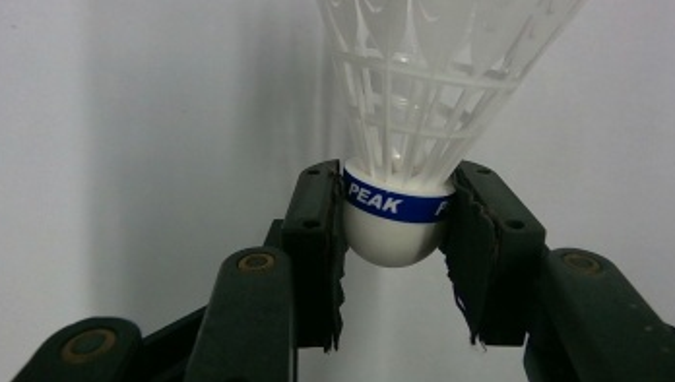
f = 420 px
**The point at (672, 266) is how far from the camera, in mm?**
155 millimetres

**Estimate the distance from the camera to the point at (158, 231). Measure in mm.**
160 millimetres

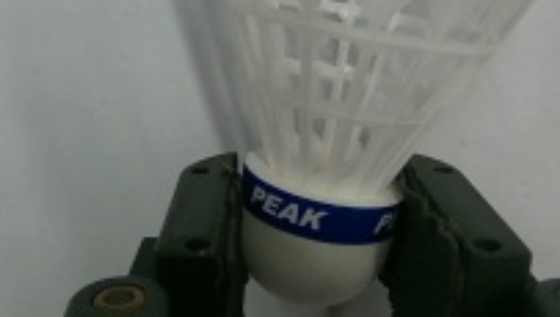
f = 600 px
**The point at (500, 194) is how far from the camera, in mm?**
116 millimetres

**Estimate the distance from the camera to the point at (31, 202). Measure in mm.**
126 millimetres

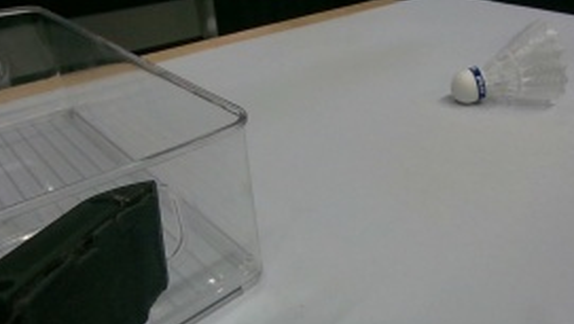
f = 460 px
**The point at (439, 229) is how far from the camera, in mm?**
226 millimetres

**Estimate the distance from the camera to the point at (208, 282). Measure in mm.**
188 millimetres

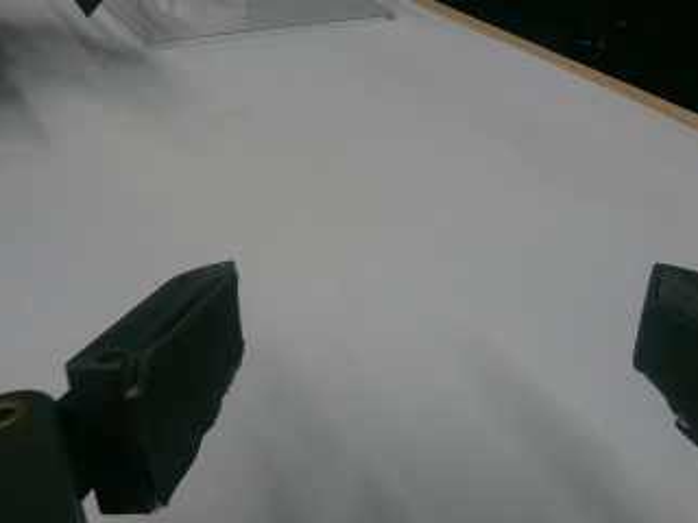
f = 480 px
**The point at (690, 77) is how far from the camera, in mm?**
1424 millimetres

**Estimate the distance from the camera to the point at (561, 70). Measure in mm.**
411 millimetres

